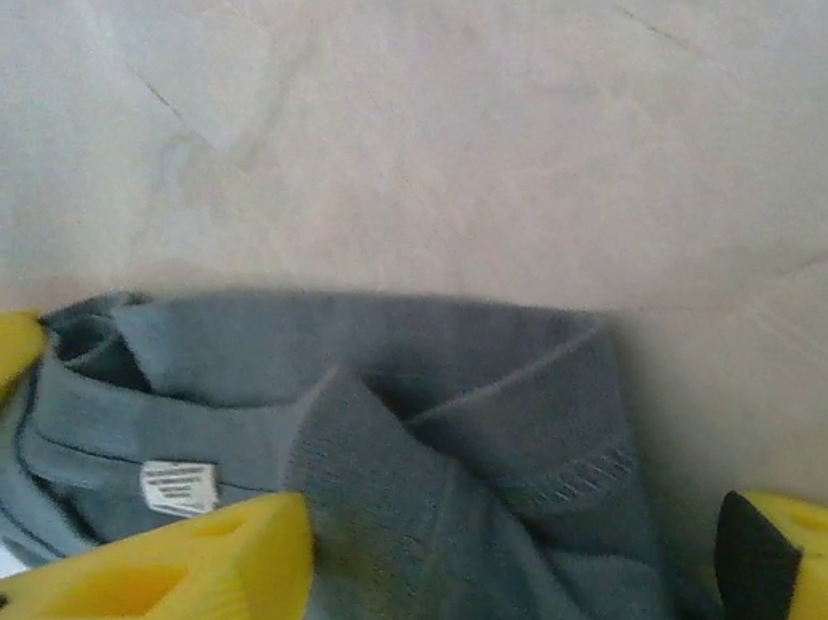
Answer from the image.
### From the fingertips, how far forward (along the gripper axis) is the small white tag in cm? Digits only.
6.1

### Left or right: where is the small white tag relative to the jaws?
left

